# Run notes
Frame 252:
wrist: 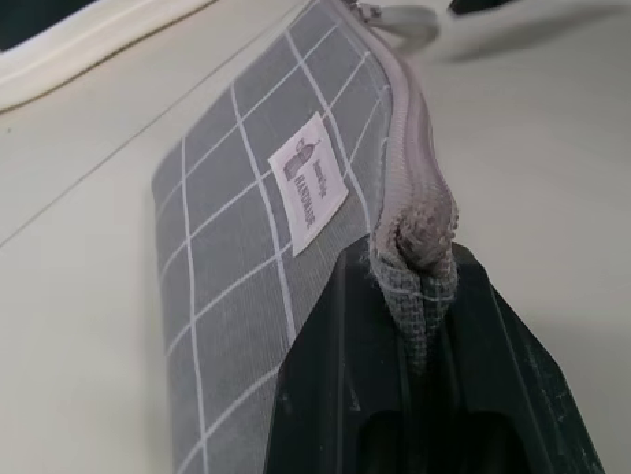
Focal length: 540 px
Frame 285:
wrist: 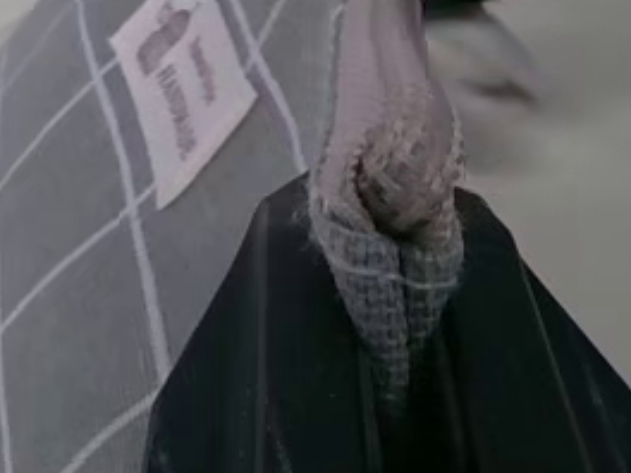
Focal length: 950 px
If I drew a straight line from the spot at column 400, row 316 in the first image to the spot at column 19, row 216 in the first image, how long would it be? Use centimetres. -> Around 28.2 centimeters.
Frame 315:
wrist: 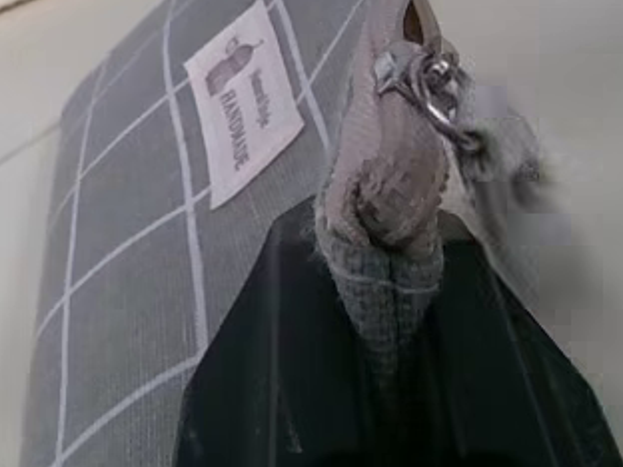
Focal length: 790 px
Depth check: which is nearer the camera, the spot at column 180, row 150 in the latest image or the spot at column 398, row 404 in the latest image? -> It looks like the spot at column 398, row 404 in the latest image is nearer.
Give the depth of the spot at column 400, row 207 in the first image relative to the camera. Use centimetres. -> Estimated at 7.0 centimeters.
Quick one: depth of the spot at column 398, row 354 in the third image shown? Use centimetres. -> 6.9 centimeters or so.
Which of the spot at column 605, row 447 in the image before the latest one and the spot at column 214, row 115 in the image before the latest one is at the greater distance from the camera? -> Probably the spot at column 214, row 115 in the image before the latest one.
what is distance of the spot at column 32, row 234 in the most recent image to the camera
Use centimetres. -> 22.3 centimeters.
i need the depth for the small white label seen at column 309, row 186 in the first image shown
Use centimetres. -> I'd say 14.6 centimeters.
